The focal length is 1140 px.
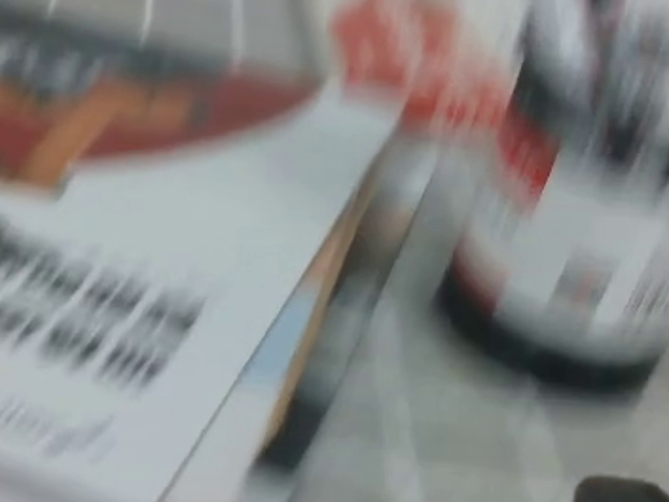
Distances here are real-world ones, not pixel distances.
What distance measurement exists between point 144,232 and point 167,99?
0.114m

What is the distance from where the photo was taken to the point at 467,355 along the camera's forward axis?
412mm

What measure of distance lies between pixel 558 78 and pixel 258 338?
0.124 metres

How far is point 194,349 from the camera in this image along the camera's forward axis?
35.0 centimetres

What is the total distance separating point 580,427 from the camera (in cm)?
39.8

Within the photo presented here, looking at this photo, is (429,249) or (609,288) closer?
(609,288)

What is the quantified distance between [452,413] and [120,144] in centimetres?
17.4

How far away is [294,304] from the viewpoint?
385mm

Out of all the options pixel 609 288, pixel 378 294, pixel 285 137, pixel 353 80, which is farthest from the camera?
pixel 353 80

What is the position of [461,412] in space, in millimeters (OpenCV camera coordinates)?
(42, 54, 387)

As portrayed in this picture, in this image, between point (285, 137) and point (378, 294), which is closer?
point (378, 294)

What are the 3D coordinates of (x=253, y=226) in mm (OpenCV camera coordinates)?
(-30, -9, 421)

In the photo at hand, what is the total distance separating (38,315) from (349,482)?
0.355 ft

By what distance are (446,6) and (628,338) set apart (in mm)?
322

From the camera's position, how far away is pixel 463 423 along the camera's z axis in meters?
0.382

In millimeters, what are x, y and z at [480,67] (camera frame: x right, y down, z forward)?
(74, -94, 611)

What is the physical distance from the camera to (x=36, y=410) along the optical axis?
1.022 feet

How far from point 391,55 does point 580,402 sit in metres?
0.250

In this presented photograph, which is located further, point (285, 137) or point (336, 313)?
point (285, 137)

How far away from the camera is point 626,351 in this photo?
1.314 feet

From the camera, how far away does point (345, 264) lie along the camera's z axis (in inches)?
17.37

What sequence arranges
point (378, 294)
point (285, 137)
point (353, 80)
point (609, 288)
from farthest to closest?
point (353, 80) → point (285, 137) → point (378, 294) → point (609, 288)

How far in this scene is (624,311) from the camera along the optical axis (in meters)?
0.390
